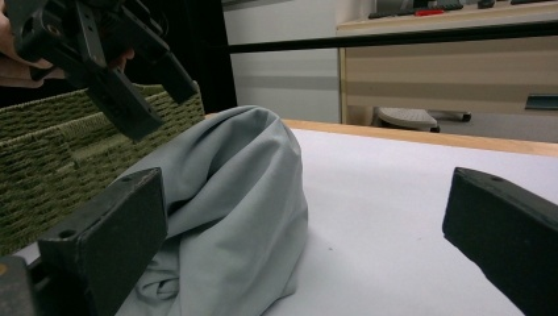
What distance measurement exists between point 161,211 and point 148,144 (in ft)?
1.307

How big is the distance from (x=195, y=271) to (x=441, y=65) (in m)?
1.430

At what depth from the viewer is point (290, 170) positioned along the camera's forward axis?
0.221 metres

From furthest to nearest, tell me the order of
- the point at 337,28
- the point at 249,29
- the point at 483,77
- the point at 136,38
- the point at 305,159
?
1. the point at 249,29
2. the point at 337,28
3. the point at 483,77
4. the point at 305,159
5. the point at 136,38

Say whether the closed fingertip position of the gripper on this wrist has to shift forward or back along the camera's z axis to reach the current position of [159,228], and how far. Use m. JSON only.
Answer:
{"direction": "back", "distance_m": 0.025}

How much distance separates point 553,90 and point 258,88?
1.416 m

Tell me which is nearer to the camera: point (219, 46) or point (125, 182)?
point (125, 182)

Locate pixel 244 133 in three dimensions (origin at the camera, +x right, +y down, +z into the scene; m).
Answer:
(-0.028, -0.019, 0.231)

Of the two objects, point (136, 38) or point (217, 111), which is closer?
point (136, 38)

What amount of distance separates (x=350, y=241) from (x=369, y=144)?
22.6 centimetres

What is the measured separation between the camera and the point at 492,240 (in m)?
0.070

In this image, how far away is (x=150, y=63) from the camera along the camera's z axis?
0.253m

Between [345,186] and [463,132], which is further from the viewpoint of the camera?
[463,132]

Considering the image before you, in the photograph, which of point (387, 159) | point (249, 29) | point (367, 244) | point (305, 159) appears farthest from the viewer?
point (249, 29)

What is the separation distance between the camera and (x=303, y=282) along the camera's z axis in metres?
0.247

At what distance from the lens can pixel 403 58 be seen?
53.87 inches

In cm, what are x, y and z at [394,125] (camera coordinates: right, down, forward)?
(78.7, -21.8, 194.5)

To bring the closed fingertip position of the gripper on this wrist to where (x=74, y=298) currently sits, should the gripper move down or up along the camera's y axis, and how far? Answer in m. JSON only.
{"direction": "down", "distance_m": 0.022}

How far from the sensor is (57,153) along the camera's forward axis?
1.137ft

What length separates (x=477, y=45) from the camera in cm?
117.2

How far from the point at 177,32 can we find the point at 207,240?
1698mm

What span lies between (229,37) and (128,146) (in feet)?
5.059

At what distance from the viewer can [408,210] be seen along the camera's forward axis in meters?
0.314

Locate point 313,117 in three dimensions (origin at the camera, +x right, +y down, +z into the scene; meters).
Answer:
(0.216, -0.243, 1.750)

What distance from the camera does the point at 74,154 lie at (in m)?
0.367

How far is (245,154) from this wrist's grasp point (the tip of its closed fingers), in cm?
10.6

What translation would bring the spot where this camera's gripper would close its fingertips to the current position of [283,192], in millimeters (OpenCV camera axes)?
(-5, 21, 110)
